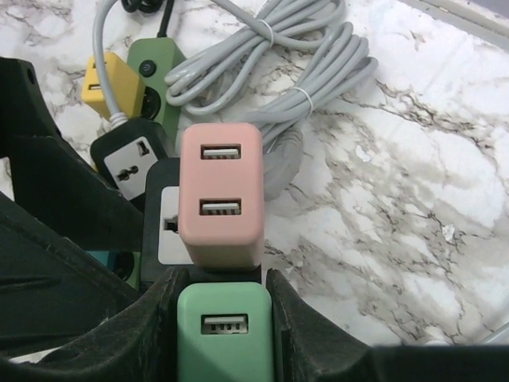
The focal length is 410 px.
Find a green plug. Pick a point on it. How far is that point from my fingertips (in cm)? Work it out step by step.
Where the fingertips would meet: at (228, 277), depth: about 14.9 cm
Green plug: at (224, 312), depth: about 10.8 cm
Forward = object depth - fingertip depth = 10.8 - 14.9 = -4.1 cm
Right of the fingertips: about 0.0 cm
Down from the fingertips: about 0.4 cm
Distance = sqrt(forward^2 + right^2 + down^2) = sqrt((-4.1)^2 + 0.0^2 + 0.4^2) = 4.1 cm
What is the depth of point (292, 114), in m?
0.308
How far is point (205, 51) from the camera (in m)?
0.341
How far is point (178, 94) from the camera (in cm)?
32.5
